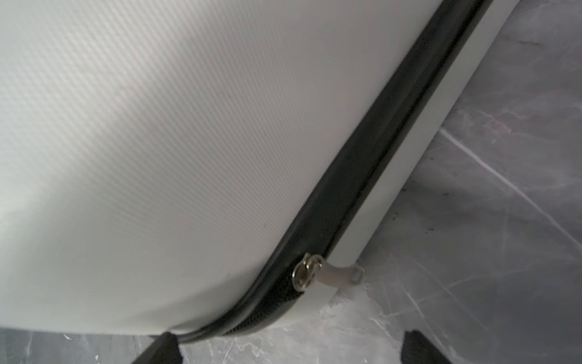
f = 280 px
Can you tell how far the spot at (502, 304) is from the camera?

About 16.3 centimeters

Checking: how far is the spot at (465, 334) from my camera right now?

About 16.5 centimeters

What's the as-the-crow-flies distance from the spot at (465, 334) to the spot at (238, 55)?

About 19.2 centimeters

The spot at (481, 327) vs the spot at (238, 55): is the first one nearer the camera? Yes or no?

No

